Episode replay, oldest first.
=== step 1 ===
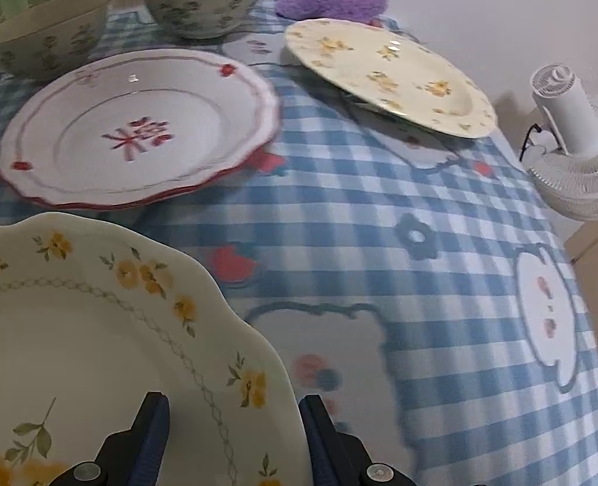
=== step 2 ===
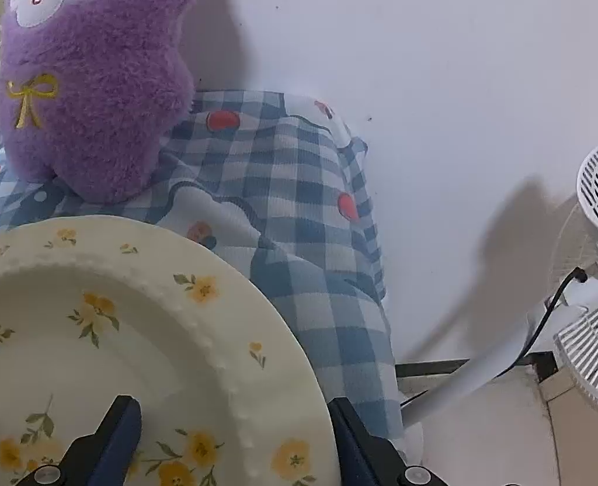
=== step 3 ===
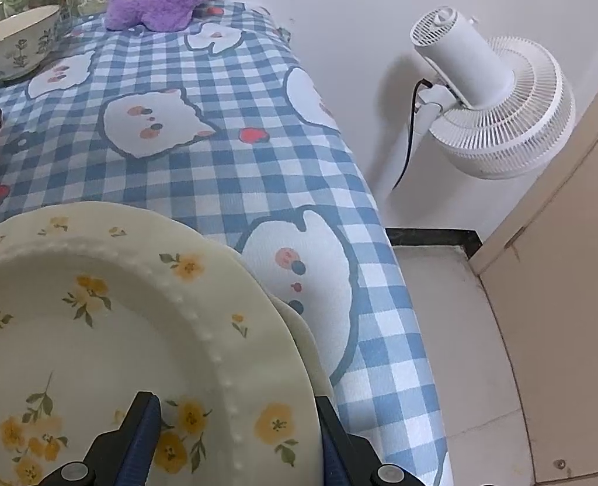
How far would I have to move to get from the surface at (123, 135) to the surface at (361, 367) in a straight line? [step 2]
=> The segment joining the surface at (123, 135) and the surface at (361, 367) has a length of 154 mm.
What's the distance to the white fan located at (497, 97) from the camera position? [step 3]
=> From the lens, the white fan located at (497, 97) is about 466 mm away.
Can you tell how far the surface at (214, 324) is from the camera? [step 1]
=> The surface at (214, 324) is at a depth of 113 mm.
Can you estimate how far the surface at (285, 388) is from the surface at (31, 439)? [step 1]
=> A straight line from the surface at (31, 439) to the surface at (285, 388) would be 101 mm long.
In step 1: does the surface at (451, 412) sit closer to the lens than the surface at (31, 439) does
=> no
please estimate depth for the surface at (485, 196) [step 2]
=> From where the picture was taken, the surface at (485, 196) is about 395 mm away.
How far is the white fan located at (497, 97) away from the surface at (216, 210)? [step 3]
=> The white fan located at (497, 97) and the surface at (216, 210) sit about 493 mm from each other.
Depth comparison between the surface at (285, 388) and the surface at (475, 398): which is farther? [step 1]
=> When the surface at (285, 388) and the surface at (475, 398) are compared by camera distance, the farther is the surface at (475, 398).
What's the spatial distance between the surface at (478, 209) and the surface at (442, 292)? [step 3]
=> The distance separating the surface at (478, 209) and the surface at (442, 292) is roughly 308 mm.
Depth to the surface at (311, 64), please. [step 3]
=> The estimated depth of the surface at (311, 64) from the camera is 607 mm.
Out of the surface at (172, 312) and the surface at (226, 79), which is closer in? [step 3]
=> Between the surface at (172, 312) and the surface at (226, 79), the one more in the foreground is the surface at (172, 312).
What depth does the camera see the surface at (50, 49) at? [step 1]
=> The depth of the surface at (50, 49) is 212 mm.
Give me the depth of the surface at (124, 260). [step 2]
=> The distance between the camera and the surface at (124, 260) comes out to 120 mm.
